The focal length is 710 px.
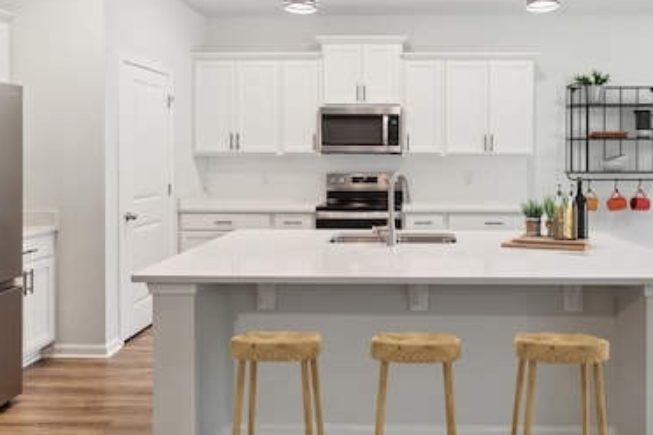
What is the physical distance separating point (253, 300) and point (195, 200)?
10.6ft

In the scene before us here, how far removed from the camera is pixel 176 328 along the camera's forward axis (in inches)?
106

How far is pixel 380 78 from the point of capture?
5.92m

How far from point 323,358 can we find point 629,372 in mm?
1247

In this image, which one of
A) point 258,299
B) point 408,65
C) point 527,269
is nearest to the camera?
point 527,269

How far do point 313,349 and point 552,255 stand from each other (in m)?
1.15

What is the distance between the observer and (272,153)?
617 centimetres

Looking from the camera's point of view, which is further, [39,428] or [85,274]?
[85,274]

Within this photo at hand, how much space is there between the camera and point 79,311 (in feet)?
15.2

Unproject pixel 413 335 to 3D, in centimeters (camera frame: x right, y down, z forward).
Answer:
(30, 41, 244)

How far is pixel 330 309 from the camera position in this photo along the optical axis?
3.03 metres

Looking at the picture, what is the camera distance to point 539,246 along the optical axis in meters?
3.11

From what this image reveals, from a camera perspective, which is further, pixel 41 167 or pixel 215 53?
pixel 215 53

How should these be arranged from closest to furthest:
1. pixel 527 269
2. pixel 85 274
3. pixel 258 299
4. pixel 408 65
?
1. pixel 527 269
2. pixel 258 299
3. pixel 85 274
4. pixel 408 65

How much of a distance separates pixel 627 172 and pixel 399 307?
3894 millimetres

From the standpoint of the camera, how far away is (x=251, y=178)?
6517mm

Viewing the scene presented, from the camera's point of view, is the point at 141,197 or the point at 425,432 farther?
the point at 141,197

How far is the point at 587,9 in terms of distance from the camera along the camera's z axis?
19.2 ft

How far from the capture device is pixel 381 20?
247 inches

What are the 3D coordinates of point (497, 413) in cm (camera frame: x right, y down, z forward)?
(73, 84, 300)

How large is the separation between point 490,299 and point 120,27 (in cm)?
317

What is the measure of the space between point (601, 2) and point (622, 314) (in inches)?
145

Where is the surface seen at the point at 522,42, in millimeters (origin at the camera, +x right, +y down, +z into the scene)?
(1735, -1547, 6155)
